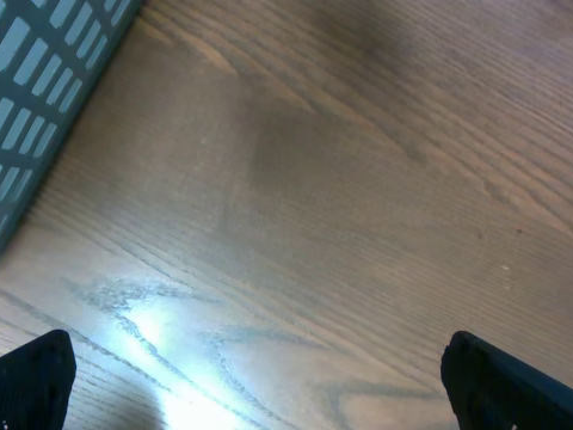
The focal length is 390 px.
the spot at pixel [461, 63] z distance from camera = 364 millimetres
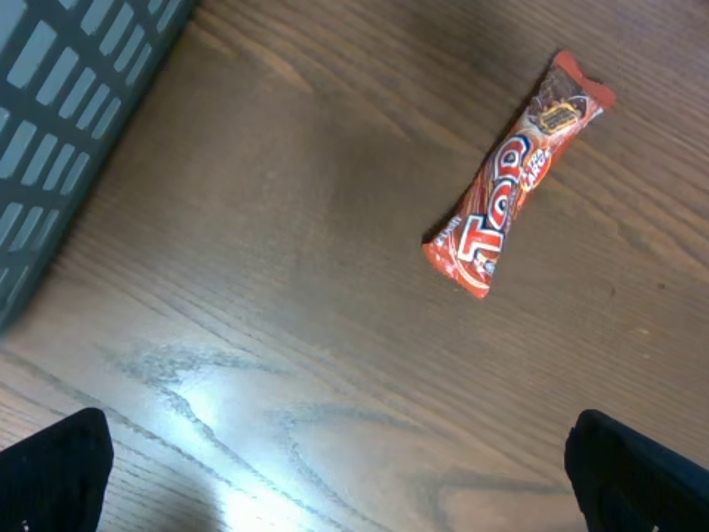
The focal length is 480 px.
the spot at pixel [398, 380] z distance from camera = 341 millimetres
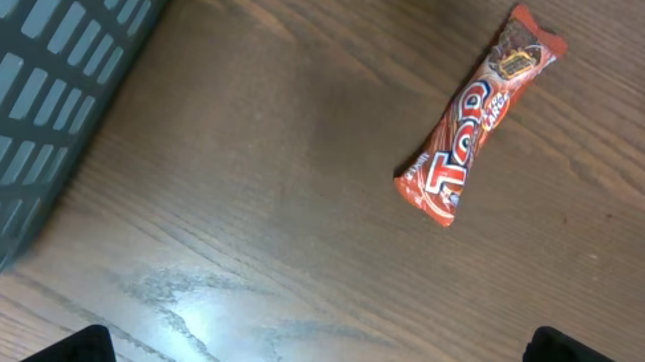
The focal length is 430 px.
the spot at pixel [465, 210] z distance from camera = 346 millimetres
